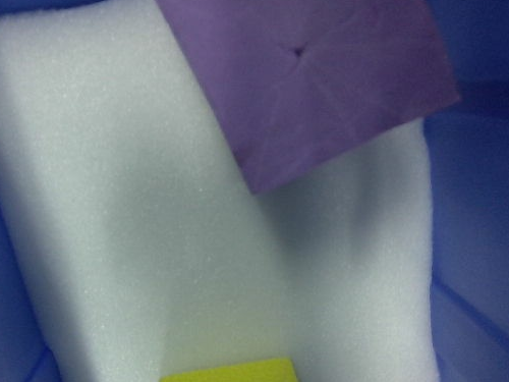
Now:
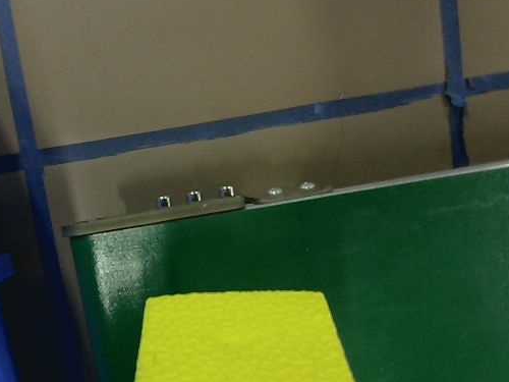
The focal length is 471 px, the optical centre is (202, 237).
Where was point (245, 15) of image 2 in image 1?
out of view
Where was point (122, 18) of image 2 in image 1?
out of view
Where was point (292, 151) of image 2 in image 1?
out of view
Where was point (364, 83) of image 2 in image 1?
out of view
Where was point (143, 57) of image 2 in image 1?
out of view
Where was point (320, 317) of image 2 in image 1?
moved
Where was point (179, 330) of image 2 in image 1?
moved
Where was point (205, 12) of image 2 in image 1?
out of view
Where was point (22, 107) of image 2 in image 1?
out of view
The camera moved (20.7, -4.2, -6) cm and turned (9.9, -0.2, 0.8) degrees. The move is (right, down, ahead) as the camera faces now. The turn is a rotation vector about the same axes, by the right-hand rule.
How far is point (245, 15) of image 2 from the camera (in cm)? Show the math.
In image 1: out of view, so can't triangulate
Depth by eye: about 25.9 cm
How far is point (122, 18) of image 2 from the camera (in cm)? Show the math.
In image 1: out of view, so can't triangulate
Depth by eye: about 26.0 cm
